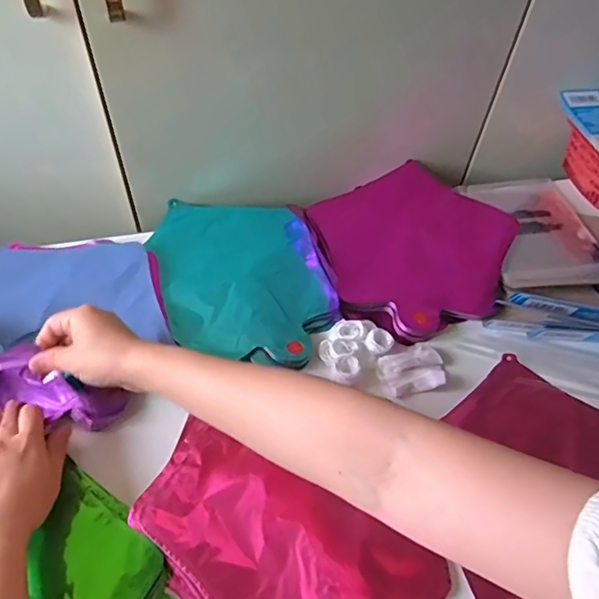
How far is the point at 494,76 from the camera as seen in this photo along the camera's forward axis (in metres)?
0.66

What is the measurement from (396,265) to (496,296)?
0.11 m

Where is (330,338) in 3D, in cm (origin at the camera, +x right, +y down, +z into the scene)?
(3.1, 4.1, 53.6)

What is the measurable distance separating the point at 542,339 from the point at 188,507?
39.4cm

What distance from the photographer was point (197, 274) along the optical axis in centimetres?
58.1

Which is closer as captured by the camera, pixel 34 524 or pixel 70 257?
pixel 34 524

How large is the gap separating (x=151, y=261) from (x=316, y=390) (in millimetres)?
315

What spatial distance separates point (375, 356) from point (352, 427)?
0.20m

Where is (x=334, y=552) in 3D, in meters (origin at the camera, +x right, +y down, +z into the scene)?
(0.027, 0.199, 0.401)

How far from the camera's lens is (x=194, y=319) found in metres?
0.54

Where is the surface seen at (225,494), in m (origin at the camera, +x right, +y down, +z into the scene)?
(-0.062, 0.164, 0.425)

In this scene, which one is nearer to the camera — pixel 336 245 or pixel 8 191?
pixel 336 245

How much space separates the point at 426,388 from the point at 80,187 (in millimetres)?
532

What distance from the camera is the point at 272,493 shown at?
1.415 ft

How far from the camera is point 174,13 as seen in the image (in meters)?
0.50

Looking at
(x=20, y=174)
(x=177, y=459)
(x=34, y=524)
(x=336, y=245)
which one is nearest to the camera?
(x=34, y=524)

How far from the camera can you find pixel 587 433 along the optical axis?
1.690ft

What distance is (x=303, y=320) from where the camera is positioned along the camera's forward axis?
54.6cm

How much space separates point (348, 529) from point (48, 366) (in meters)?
0.29

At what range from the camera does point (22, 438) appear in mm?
401

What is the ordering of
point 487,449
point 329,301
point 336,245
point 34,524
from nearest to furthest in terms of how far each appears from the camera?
point 487,449 < point 34,524 < point 329,301 < point 336,245

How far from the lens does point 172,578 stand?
39.1 centimetres

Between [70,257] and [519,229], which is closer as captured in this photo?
[70,257]
